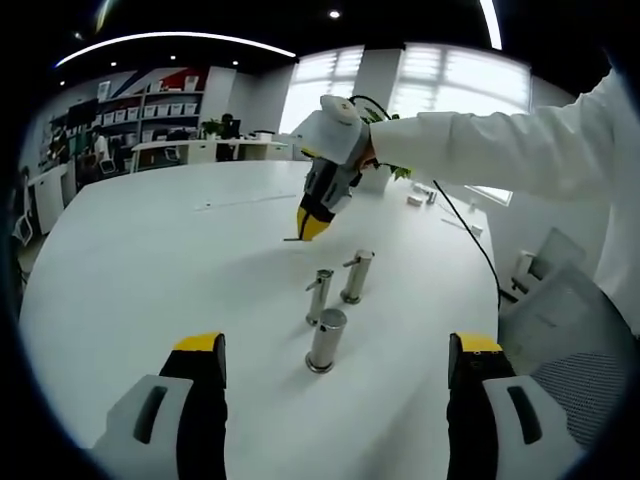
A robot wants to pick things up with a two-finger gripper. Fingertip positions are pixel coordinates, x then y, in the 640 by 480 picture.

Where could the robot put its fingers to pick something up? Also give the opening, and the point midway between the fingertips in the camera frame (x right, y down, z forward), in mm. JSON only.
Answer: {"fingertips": [[328, 280], [374, 273]], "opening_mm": 64, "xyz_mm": [23, 40, 239]}

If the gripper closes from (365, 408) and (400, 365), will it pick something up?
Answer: No

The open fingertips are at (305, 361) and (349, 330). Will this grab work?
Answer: Yes

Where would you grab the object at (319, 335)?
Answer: [[300, 334], [350, 350]]

